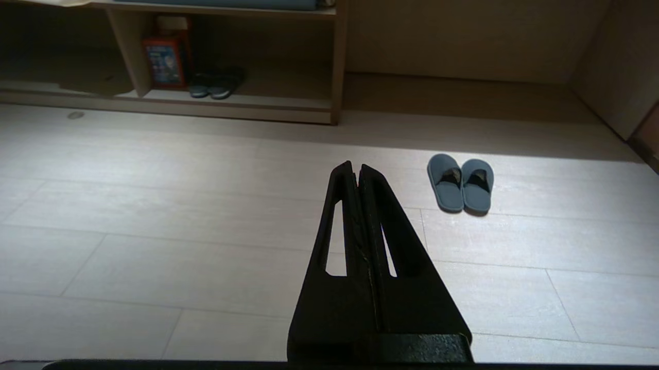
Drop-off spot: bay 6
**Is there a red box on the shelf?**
Yes, there is a red box on the shelf.

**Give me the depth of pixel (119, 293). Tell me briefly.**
Roughly 0.79 m.

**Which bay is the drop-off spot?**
The drop-off spot is bay 6.

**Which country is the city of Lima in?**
Lima is in Peru.

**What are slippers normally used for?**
They are worn on the feet, usually indoors.

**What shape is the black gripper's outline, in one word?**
Triangular

